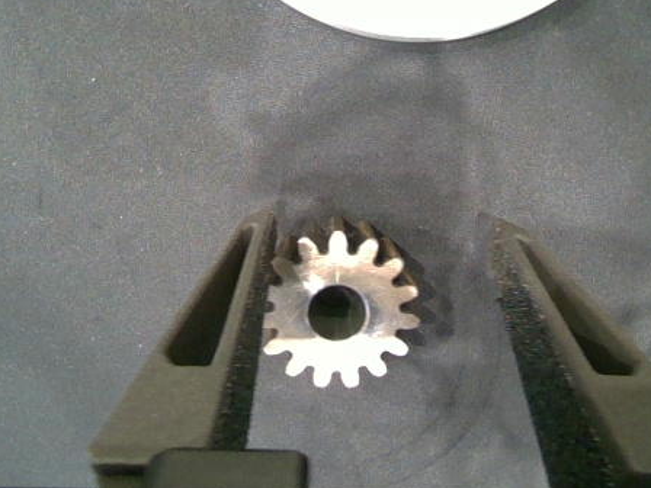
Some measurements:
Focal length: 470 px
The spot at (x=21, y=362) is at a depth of 14.4 cm.
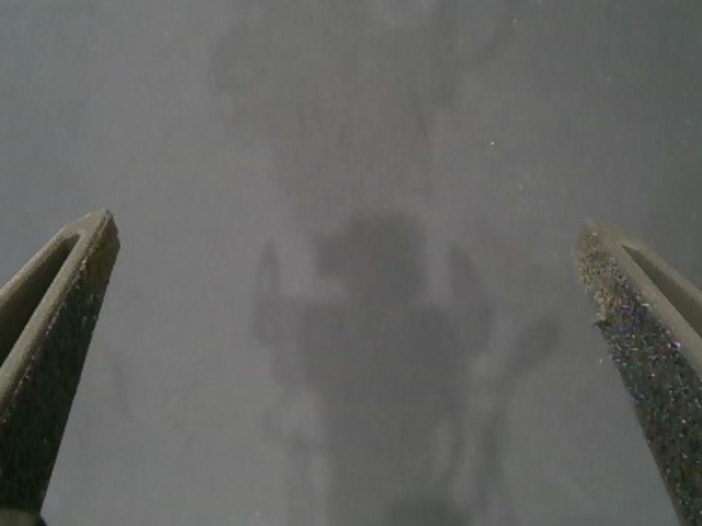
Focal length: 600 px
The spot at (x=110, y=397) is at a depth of 35.7 cm.
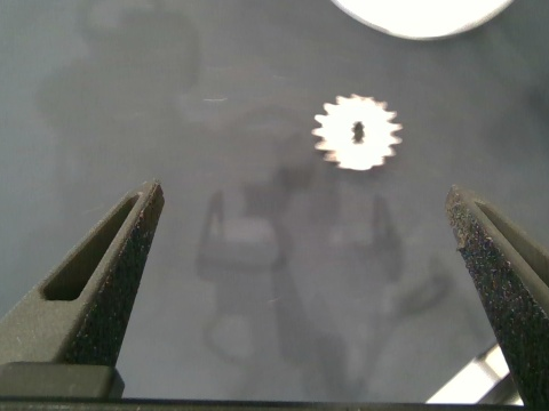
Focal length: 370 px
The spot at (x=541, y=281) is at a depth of 8.4 cm.
